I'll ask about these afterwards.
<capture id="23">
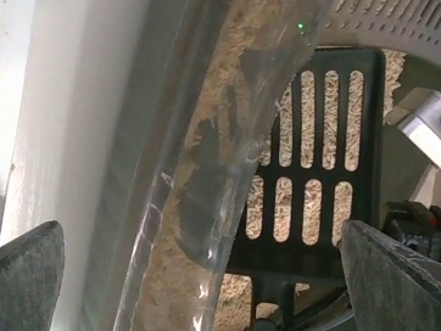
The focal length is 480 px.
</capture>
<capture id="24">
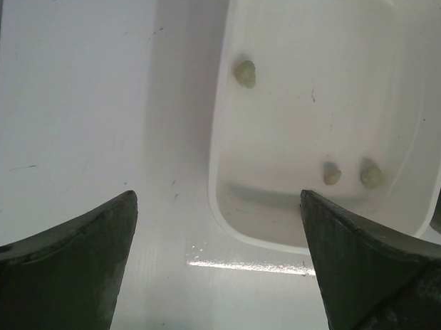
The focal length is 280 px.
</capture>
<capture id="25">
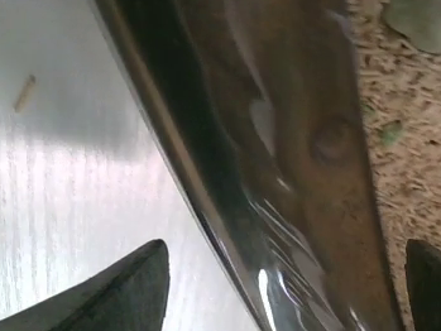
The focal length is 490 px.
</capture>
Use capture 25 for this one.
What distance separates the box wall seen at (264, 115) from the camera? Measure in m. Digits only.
0.080

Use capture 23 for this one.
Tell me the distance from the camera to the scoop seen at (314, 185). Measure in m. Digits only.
0.236

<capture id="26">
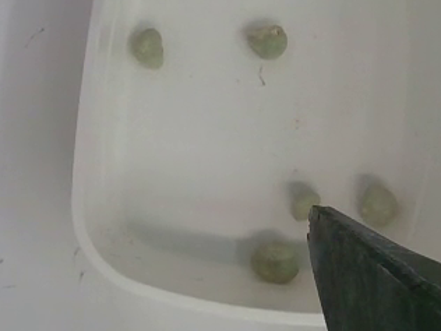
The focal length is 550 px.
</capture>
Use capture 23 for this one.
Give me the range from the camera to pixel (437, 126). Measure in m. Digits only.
0.201

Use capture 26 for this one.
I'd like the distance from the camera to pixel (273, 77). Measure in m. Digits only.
0.468

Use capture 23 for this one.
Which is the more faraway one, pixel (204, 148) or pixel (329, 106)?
pixel (329, 106)

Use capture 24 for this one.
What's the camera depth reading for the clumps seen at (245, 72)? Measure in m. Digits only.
0.337

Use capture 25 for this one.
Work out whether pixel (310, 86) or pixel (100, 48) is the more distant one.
pixel (100, 48)

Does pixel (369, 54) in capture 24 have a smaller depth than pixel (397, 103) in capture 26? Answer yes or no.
yes

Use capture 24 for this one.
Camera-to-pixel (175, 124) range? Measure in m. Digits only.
0.352

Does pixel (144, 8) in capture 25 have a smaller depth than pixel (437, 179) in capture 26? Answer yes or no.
yes

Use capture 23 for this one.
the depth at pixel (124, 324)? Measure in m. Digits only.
0.216

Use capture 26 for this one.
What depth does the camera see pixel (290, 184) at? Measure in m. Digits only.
0.457

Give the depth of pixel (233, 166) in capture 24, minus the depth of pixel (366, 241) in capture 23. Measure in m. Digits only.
0.240

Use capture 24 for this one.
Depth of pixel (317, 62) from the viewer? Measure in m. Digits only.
0.367

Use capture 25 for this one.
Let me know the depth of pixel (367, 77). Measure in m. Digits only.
0.143

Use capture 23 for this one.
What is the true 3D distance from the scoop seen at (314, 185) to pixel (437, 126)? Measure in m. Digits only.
0.063

